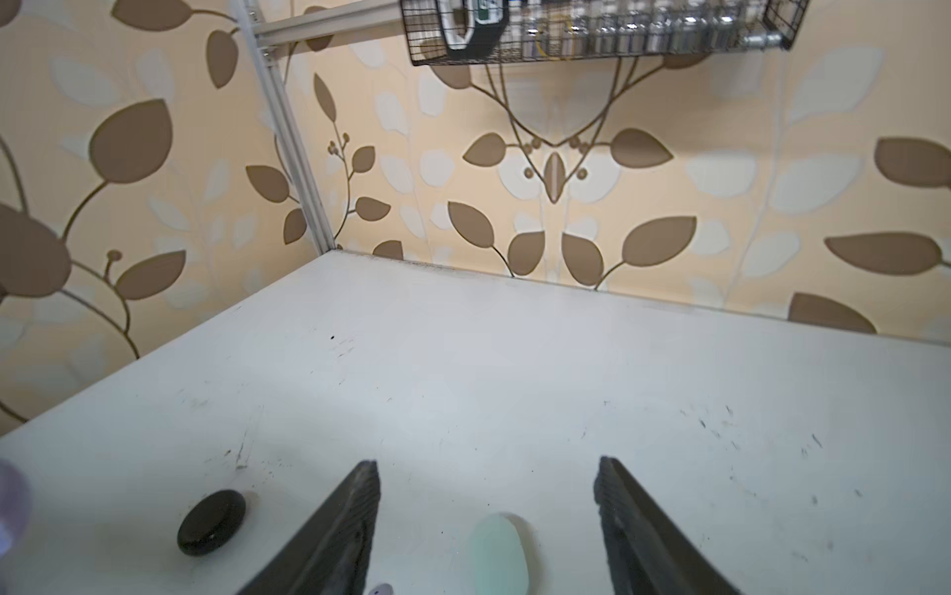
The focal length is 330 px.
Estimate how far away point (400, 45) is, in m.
0.558
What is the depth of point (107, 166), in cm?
51.7
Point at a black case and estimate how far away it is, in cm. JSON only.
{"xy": [211, 521], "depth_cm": 29.2}
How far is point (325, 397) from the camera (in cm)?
42.6
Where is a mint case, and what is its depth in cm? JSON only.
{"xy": [499, 553], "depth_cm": 25.0}
